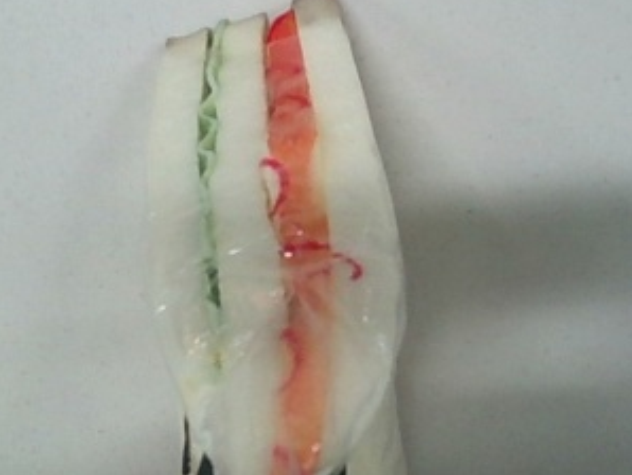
The z-distance from the camera to the surface at 128,30 is 8.6 inches.
From where the picture was taken, the surface at 314,225 is about 6.0 inches away.
As far as I can tell, the surface at 257,410 is 5.3 inches from the camera.
Measured point to point, the surface at 444,465 and the surface at 314,225 are 4.5 inches apart.
The surface at 444,465 and the surface at 164,98 differ in depth, and the closer of them is the surface at 164,98.
